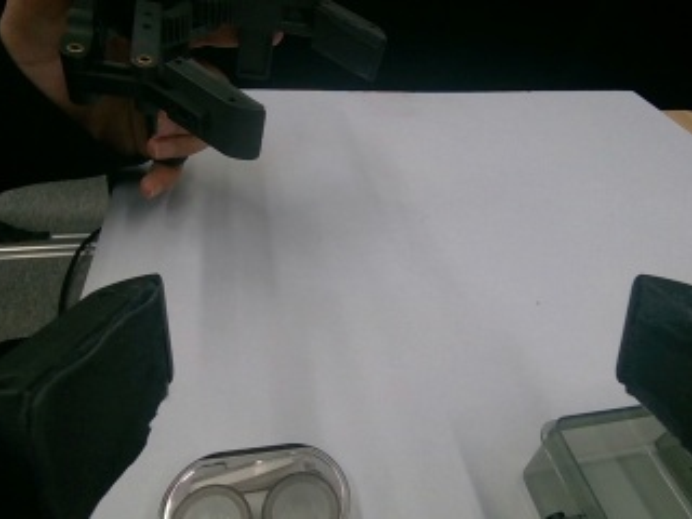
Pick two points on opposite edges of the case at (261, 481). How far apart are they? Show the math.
True size ≈ 6.1 cm
Edge pixels: (174, 481), (347, 481)
Size in pixels = 347 − 174 = 173 px
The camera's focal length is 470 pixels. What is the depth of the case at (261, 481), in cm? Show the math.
Distance from the camera = focal length × true size / size in pixels = 470 × 6.1 / 173 = 16.6 cm
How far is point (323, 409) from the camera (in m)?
0.204
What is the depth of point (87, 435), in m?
0.063
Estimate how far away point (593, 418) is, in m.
0.165
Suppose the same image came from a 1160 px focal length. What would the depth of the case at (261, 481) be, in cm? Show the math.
Distance from the camera = focal length × true size / size in pixels = 1160 × 6.1 / 173 = 40.9 cm
